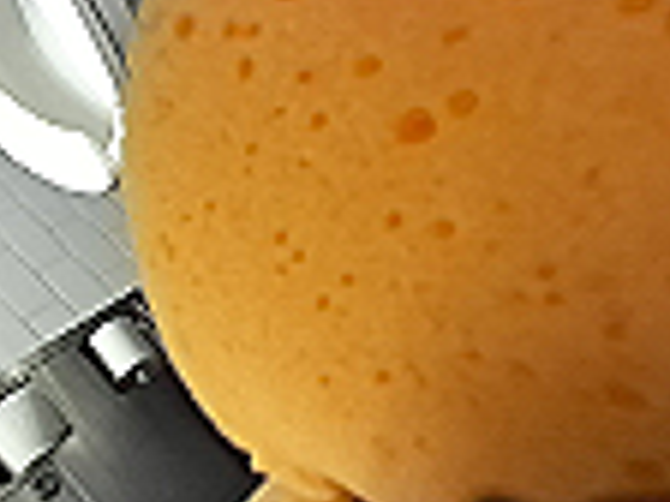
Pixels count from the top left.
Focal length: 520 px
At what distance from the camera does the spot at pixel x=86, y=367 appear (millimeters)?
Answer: The camera is 987mm from the spot at pixel x=86, y=367.
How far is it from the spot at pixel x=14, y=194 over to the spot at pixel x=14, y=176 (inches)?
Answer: It's about 2.1in.
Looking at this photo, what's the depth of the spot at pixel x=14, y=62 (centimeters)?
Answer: Depth: 79.2cm.
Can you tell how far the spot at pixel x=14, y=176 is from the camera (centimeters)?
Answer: It's 116.8cm away.
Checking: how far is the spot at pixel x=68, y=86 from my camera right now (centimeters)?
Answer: 79.1cm, roughly.
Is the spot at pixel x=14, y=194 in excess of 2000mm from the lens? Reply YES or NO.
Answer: NO.
